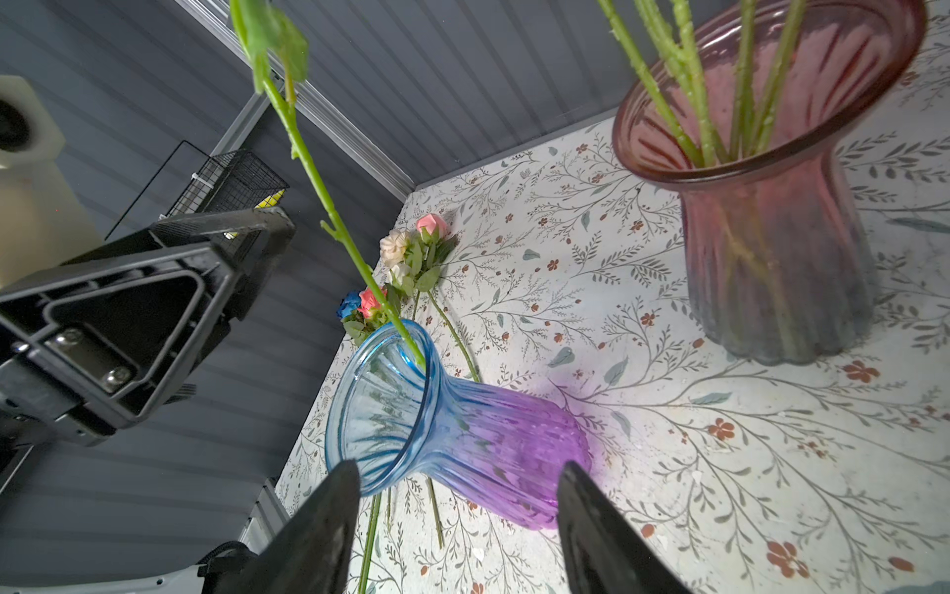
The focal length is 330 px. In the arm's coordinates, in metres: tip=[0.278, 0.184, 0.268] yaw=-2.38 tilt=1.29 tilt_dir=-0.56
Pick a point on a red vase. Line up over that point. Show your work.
Red vase: pixel (780, 265)
Where the gripper would land: (681, 553)
Offset right in the picture ≈ 0.122 m
Offset up in the picture ≈ 0.102 m
Picture right, in the arm's axes = (cos(yaw), sin(yaw)) = (cos(-2.38), sin(-2.38)) = (-0.724, -0.690)
Picture up, in the arm's axes = (-sin(yaw), cos(yaw)) = (0.690, -0.724)
Move = offset right × picture right + offset up × picture up = 0.122 × (-0.724, -0.690) + 0.102 × (0.690, -0.724) = (-0.018, -0.158) m
New position = tip + move = (0.278, 0.184) + (-0.018, -0.158) = (0.260, 0.026) m
Distance to move = √((-0.018)² + (-0.158)²) = 0.159 m
Lined up before the move (within 0.02 m)? 0.159 ≥ 0.02, so no
